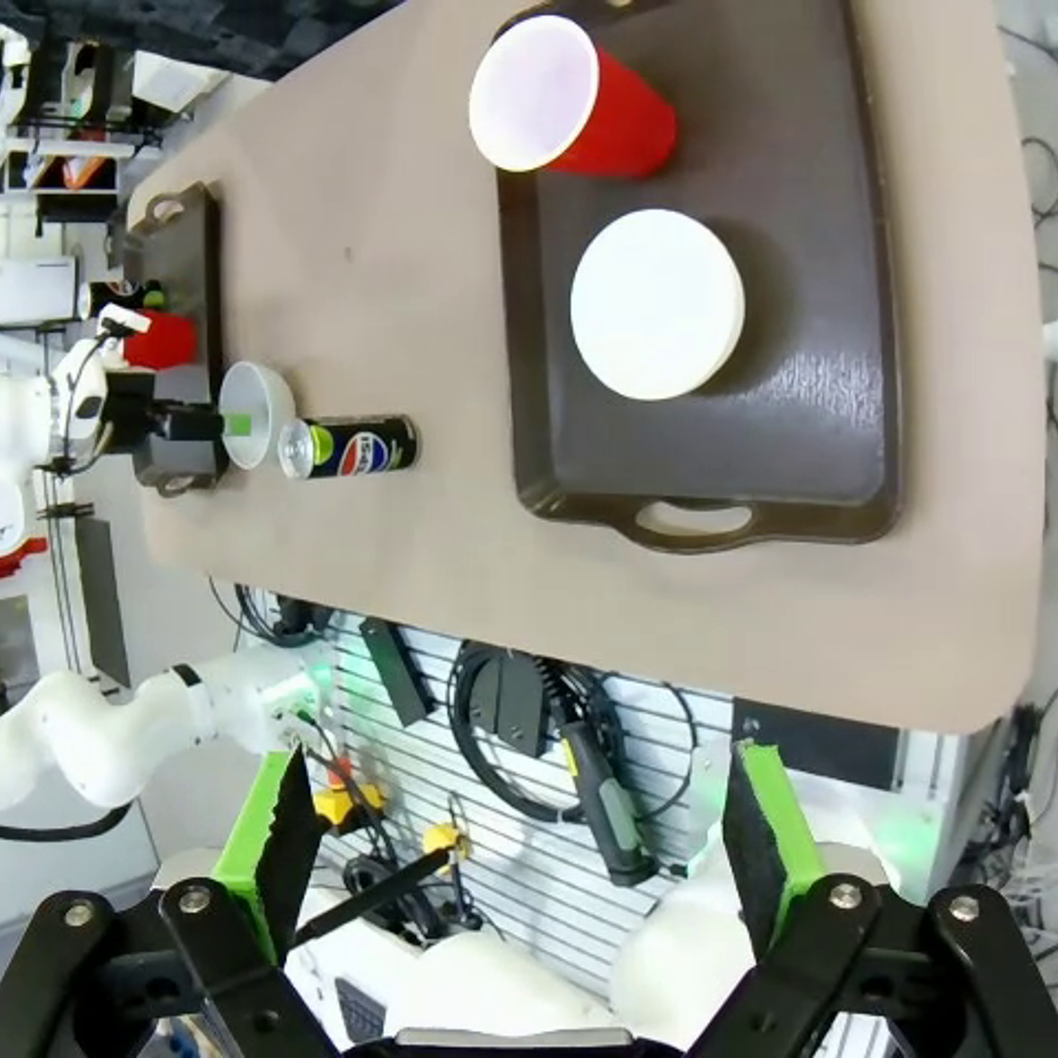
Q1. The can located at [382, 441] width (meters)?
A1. 0.045 m, roughly.

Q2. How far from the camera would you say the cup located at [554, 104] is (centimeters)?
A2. 43.9 cm.

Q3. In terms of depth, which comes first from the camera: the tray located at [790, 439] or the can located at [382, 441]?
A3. Should be the tray.

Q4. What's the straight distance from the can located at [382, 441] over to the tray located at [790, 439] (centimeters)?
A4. Roughly 34.2 cm.

